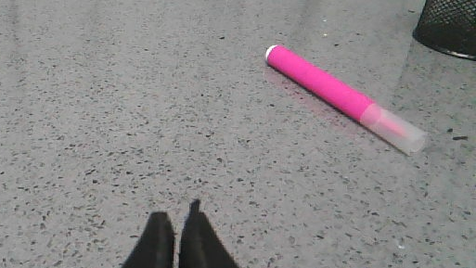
Find the distance between the pen seen at (394, 129) and the camera. Roughly is fine. Say it as you would aloud.

twenty-six centimetres

Next: overall length of the pen seen at (394, 129). Roughly is fine. Say it as you would aloud.

thirteen centimetres

Test: the pen seen at (394, 129) width greater than 4 centimetres?

no

